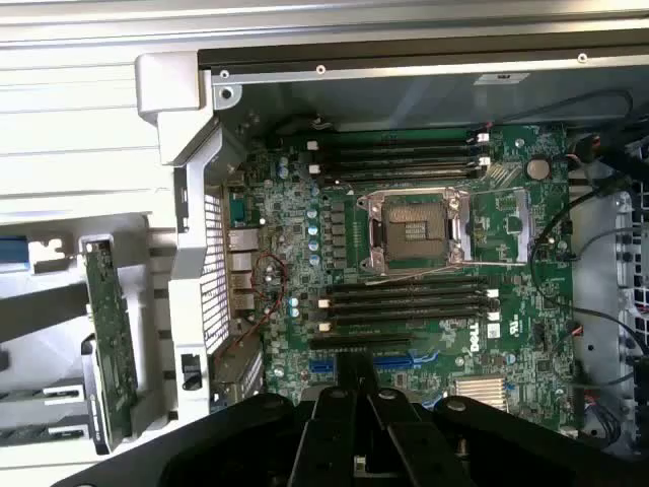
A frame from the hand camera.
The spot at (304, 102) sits 261 millimetres from the camera.
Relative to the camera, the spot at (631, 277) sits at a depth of 359 millimetres.
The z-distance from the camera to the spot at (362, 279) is 359 millimetres.
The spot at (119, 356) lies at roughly 326 millimetres from the camera.
